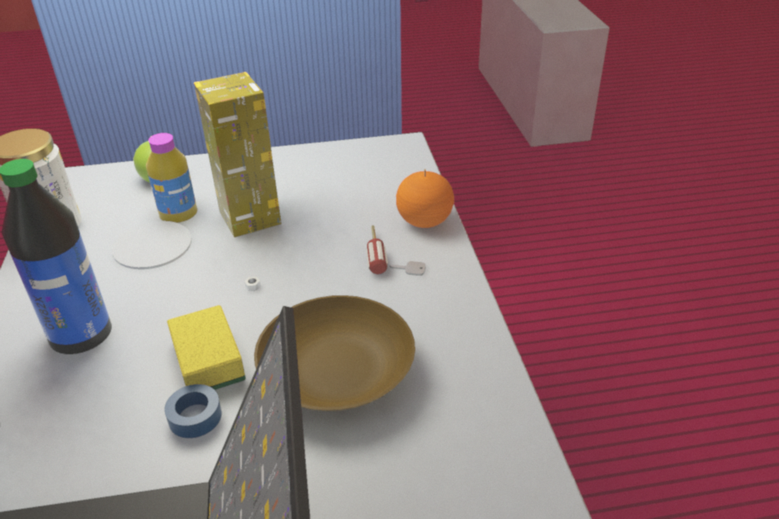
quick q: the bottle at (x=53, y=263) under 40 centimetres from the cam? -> Nope
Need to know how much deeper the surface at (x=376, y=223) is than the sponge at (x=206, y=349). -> Approximately 22.9 centimetres
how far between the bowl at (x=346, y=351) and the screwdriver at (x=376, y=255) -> Approximately 14.9 centimetres
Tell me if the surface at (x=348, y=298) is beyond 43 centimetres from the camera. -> Yep
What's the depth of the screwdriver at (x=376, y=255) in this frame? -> Approximately 87.5 centimetres
